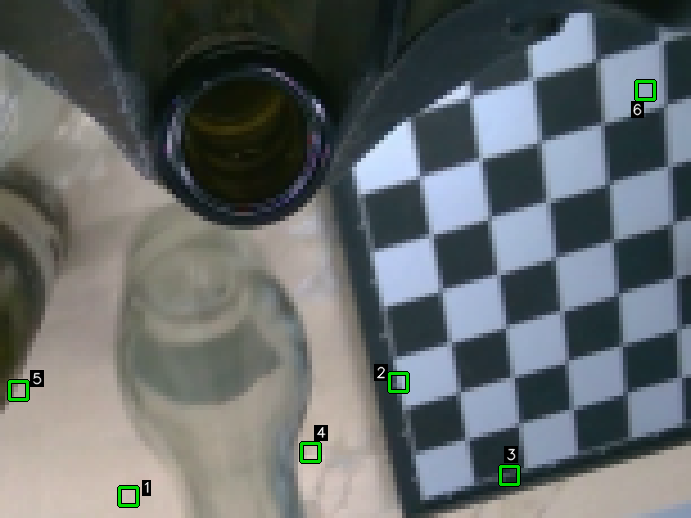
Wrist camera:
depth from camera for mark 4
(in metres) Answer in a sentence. It's about 0.466m away.
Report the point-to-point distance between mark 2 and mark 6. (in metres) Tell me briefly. approx 0.215m
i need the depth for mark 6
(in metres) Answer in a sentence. That's 0.430m.
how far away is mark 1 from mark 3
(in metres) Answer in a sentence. It comes to 0.256m.
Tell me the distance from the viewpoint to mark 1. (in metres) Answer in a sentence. Mark 1 sits about 0.440m away.
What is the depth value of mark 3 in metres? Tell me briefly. Close to 0.487m.
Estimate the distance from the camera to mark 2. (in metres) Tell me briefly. Estimated at 0.444m.
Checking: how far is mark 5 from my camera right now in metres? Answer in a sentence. That's 0.400m.
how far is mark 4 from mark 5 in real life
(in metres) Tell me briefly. ~0.196m
